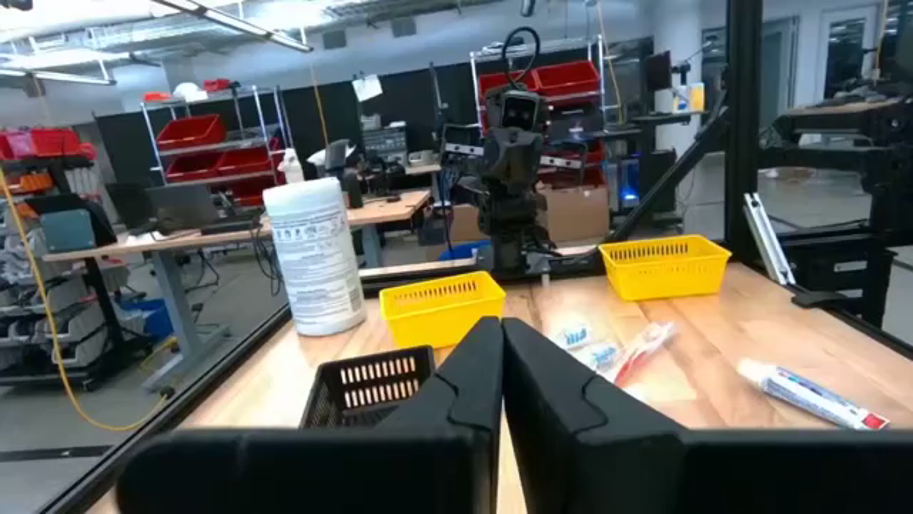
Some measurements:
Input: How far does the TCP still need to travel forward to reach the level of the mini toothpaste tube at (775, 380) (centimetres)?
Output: The mini toothpaste tube at (775, 380) is 23.7 cm ahead.
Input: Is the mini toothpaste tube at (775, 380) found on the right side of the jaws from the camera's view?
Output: yes
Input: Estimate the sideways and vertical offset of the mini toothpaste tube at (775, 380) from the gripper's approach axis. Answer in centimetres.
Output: The alignment correction needed for the mini toothpaste tube at (775, 380) in the tool frame is 25.8 cm to the right and 17.3 cm down.
